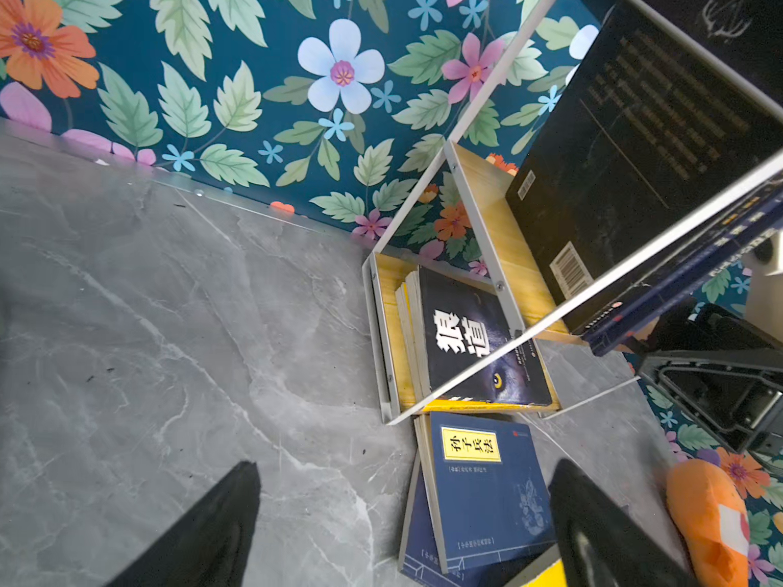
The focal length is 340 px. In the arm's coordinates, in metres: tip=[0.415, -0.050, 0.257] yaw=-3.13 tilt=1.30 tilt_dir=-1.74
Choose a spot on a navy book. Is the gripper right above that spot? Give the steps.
Navy book: pixel (484, 477)
Going straight down, the gripper lands at: (217, 586)
Error right in the image ≈ 0.236 m
Error up in the image ≈ 0.093 m
Image right, in the arm's axes = (cos(yaw), sin(yaw)) = (cos(-3.13), sin(-3.13)) = (-1.000, -0.012)
Image up, in the arm's axes = (-sin(yaw), cos(yaw)) = (0.012, -1.000)
Move = error right * image right + error up * image up = 0.236 * (-1.000, -0.012) + 0.093 * (0.012, -1.000) = (-0.235, -0.096) m
Target = tip + move = (0.415, -0.050) + (-0.235, -0.096) = (0.180, -0.146) m
Length of the move = sqrt((-0.235)^2 + (-0.096)^2) = 0.254 m
Lined up (within 0.02 m)? 0.254 >= 0.02, so no
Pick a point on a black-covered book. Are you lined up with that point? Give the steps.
Black-covered book: pixel (456, 328)
Going straight down, the gripper lands at: (217, 586)
Error right in the image ≈ 0.176 m
Error up in the image ≈ 0.228 m
Image right, in the arm's axes = (cos(yaw), sin(yaw)) = (cos(-3.13), sin(-3.13)) = (-1.000, -0.012)
Image up, in the arm's axes = (-sin(yaw), cos(yaw)) = (0.012, -1.000)
Move = error right * image right + error up * image up = 0.176 * (-1.000, -0.012) + 0.228 * (0.012, -1.000) = (-0.173, -0.230) m
Target = tip + move = (0.415, -0.050) + (-0.173, -0.230) = (0.242, -0.280) m
Length of the move = sqrt((-0.173)^2 + (-0.230)^2) = 0.288 m
Lined up (within 0.02 m)? 0.288 >= 0.02, so no
